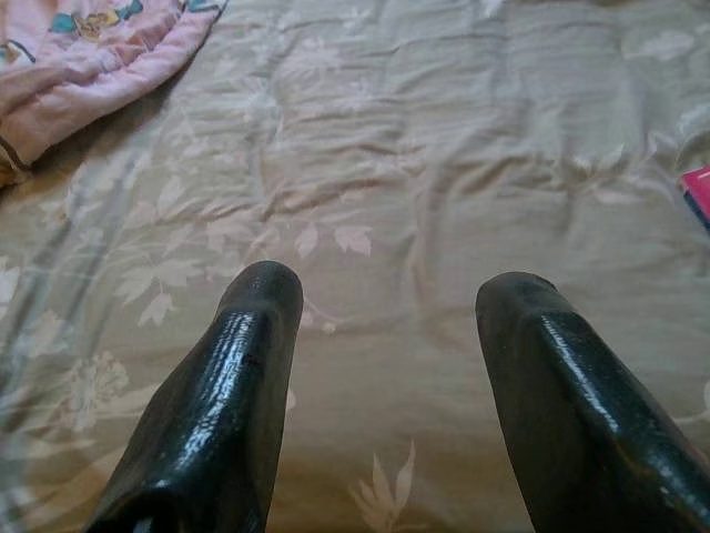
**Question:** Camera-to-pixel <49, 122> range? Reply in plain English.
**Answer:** By my estimate, pixel <49, 122> is 442 mm from the camera.

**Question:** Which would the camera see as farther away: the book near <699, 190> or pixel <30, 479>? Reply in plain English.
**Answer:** Out of the book near <699, 190> and pixel <30, 479>, the one further from the camera is the book near <699, 190>.

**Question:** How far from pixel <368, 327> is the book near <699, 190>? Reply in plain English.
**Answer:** Measured in 3D, the distance from the book near <699, 190> to pixel <368, 327> is 293 mm.

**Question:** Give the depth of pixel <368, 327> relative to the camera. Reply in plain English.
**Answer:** The distance between the lens and pixel <368, 327> is 335 mm.

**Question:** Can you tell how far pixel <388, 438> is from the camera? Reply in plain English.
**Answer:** The z-distance from the camera to pixel <388, 438> is 293 mm.

